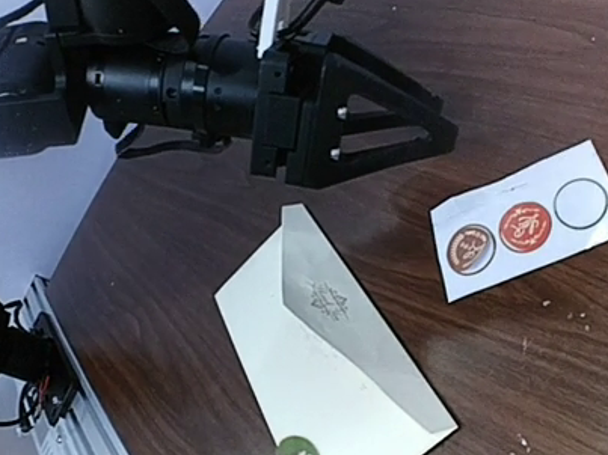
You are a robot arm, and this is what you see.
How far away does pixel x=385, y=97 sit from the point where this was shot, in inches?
That's 9.4 in.

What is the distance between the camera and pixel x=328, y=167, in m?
Close to 0.253 m.

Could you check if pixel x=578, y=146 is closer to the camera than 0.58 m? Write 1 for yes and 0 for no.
1

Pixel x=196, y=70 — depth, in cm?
25.5 cm, roughly.

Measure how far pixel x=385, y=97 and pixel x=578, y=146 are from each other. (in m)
Estimated: 0.133 m.

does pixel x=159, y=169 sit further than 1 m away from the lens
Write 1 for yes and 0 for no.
0

